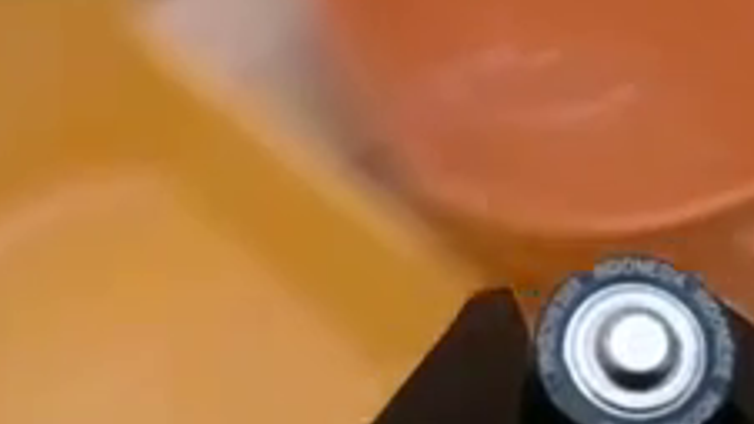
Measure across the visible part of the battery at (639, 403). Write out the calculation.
Actual span ≈ 1.2 cm
Opposite edges: (548, 403), (722, 403)
Span in the image = 722 − 548 = 174 px
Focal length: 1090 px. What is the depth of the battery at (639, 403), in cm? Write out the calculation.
Distance from the camera = focal length × actual span ÷ span in the image = 1090 × 1.2 ÷ 174 = 7.5 cm
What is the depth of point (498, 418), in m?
0.08
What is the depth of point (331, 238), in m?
0.22
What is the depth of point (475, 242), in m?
0.19
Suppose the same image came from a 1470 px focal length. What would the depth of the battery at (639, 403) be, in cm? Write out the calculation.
Distance from the camera = focal length × actual span ÷ span in the image = 1470 × 1.2 ÷ 174 = 10.1 cm
